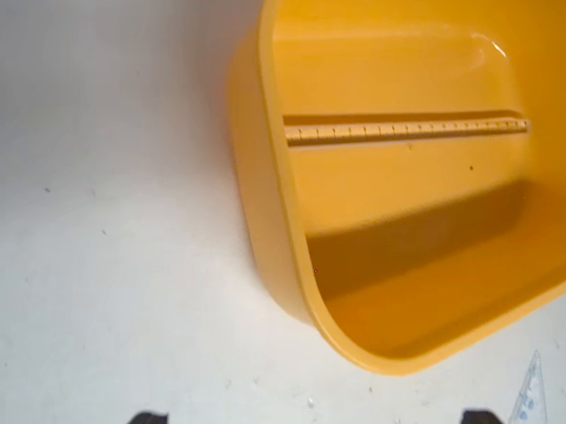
How far does point (245,246) lie from the point of view of this shot? Roughly is fine.
approx. 9 in
which is deeper point (395,85) or point (233,405)
point (395,85)
i need the depth for point (312,305)
Roughly is fine.
approx. 7 in
Which is at a greater distance from the camera, point (322,410) or point (483,158)?
point (483,158)
